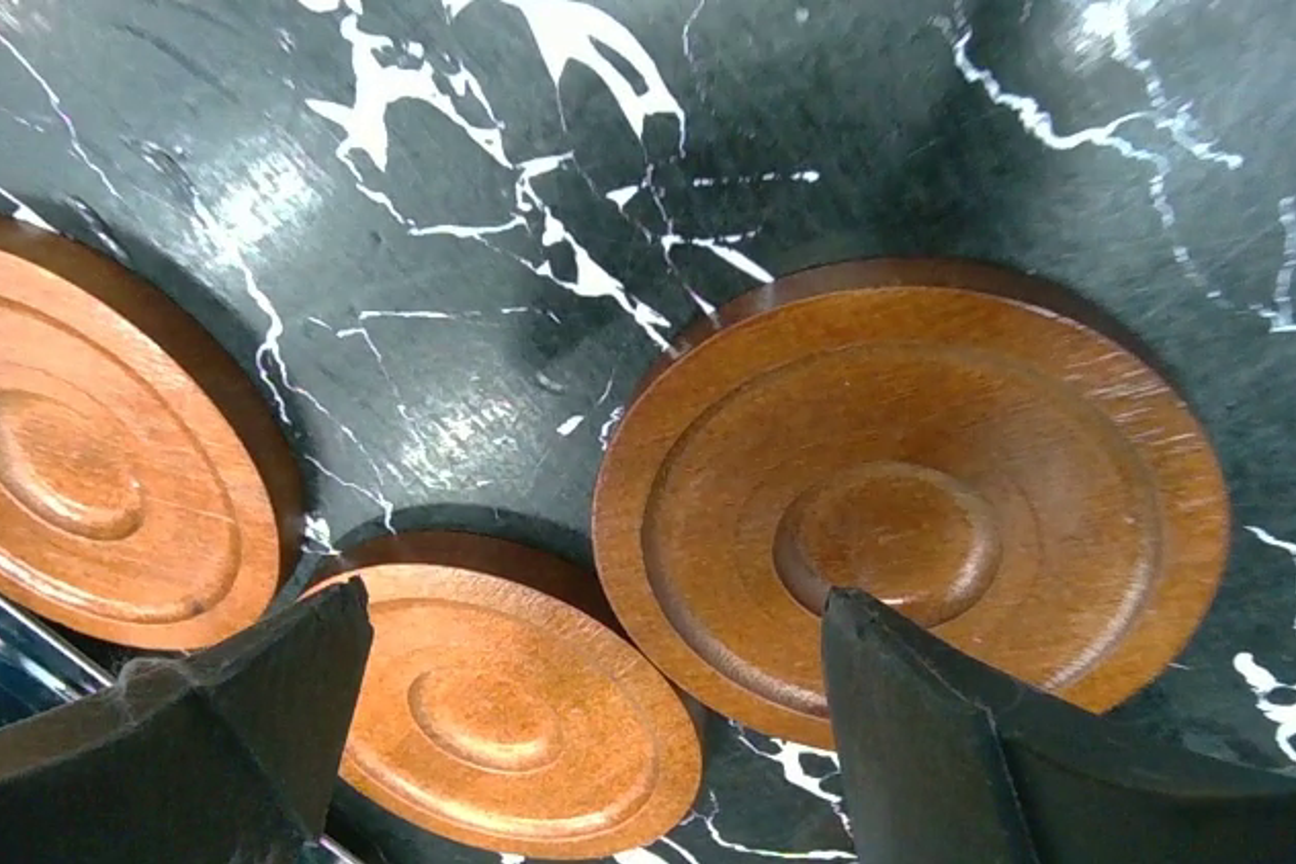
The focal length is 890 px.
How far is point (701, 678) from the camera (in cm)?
19.0
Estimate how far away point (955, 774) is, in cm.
8.8
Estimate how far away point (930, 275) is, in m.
0.133
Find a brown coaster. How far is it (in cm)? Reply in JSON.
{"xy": [905, 441], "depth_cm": 15.0}
